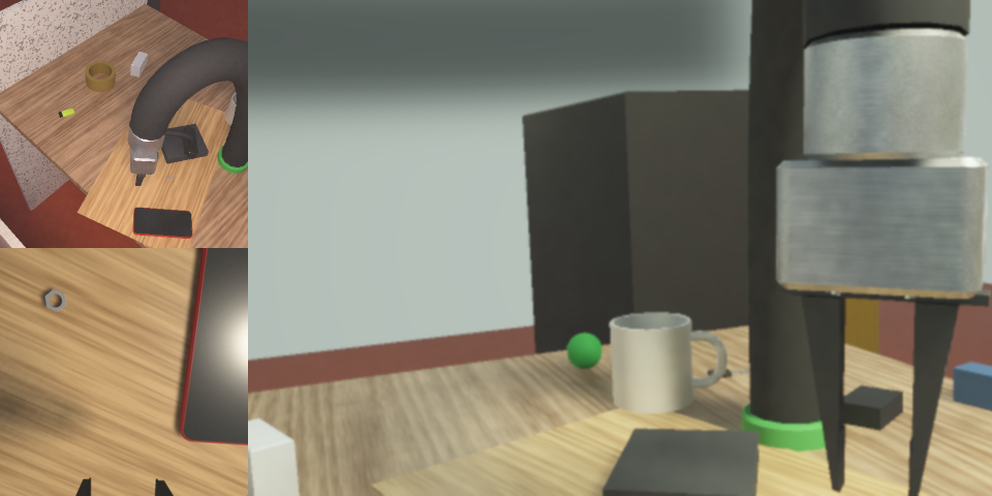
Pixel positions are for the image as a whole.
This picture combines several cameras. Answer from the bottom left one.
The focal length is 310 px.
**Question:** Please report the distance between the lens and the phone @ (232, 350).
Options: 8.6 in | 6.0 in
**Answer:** 8.6 in

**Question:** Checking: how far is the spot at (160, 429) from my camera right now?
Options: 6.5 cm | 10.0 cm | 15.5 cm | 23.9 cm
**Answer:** 23.9 cm

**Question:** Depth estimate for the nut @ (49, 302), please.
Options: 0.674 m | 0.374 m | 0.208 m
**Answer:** 0.208 m

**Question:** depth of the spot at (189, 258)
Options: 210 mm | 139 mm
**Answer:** 210 mm

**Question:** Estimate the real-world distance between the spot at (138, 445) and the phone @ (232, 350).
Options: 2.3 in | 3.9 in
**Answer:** 3.9 in

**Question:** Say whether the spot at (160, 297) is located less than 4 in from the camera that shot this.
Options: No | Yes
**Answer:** No

